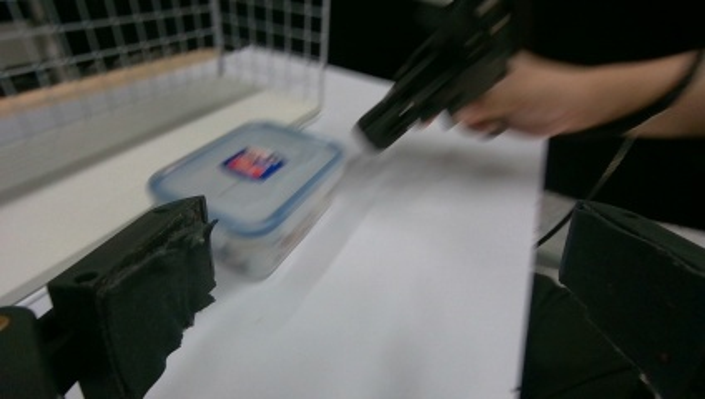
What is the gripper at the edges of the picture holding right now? The gripper is open and isn't holding anything.
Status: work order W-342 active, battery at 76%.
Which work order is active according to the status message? The active work order is W-342.
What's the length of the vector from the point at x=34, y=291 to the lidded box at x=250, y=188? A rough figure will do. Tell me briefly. Around 13 cm, point to point.
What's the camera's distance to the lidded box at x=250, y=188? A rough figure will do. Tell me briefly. Around 23 cm.
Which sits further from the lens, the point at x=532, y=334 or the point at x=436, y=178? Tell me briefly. Farther: the point at x=436, y=178
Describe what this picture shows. A blurry view between two dark gripper jaws shows a clear container with a blue-rimmed lid on a white surface, with a wire grid behind it and a person's hand holding a dark object at the right.
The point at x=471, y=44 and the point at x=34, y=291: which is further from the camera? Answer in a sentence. It's the point at x=471, y=44.
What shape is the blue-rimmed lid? A rectangle with rounded corners.
